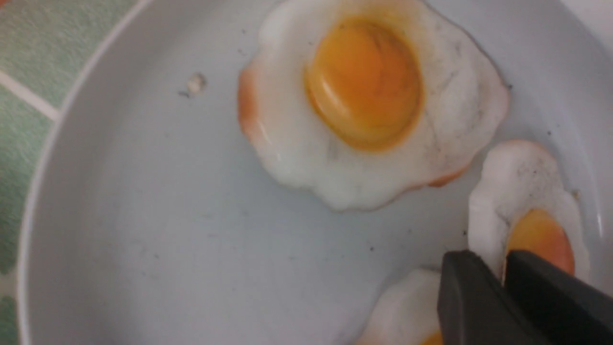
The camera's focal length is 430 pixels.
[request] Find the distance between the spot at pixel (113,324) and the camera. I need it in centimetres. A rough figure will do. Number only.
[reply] 11
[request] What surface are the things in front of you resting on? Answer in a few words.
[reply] A round, light grey dish
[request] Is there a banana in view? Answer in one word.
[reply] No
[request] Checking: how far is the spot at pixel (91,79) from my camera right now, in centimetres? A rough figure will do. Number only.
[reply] 11
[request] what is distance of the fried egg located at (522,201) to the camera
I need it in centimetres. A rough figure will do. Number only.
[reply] 13
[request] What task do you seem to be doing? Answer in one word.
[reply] Grasping
